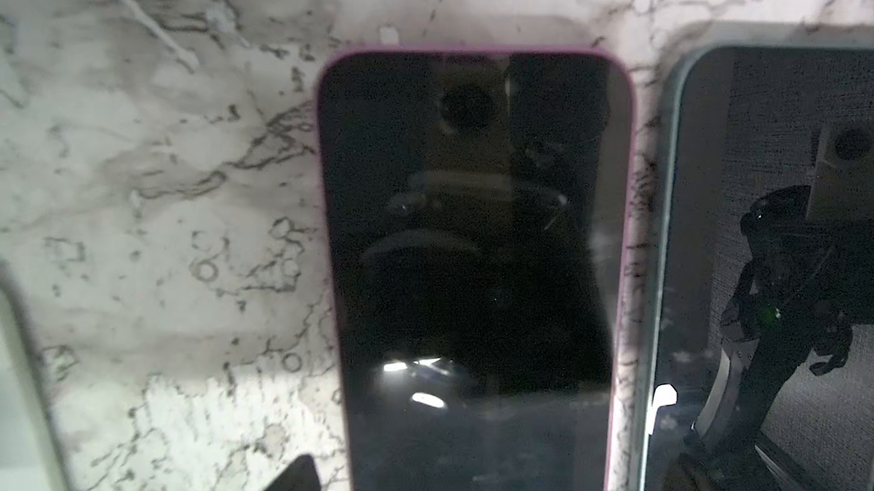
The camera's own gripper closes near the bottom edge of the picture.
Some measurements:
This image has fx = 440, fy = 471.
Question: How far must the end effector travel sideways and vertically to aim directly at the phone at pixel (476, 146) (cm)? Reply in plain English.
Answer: 0.1cm to the left and 5.9cm up, roughly.

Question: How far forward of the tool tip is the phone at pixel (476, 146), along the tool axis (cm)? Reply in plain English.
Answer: About 3.5cm along the axis.

